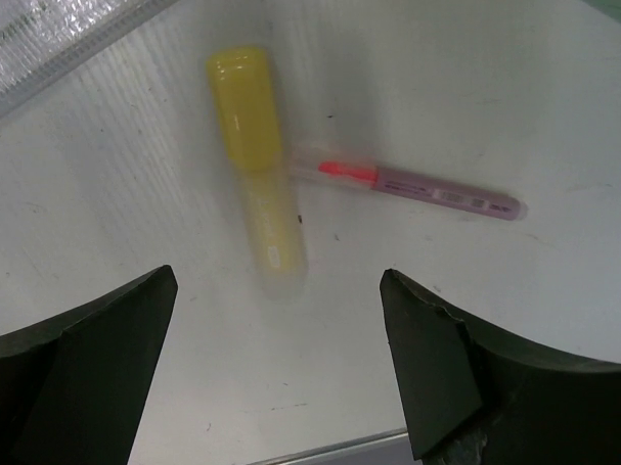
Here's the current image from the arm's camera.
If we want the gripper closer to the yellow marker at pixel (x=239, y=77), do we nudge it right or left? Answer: left
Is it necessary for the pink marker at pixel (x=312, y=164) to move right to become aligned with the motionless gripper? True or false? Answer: false
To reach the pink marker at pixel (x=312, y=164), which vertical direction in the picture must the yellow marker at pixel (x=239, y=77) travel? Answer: down
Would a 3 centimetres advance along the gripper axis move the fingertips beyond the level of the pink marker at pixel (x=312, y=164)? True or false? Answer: false
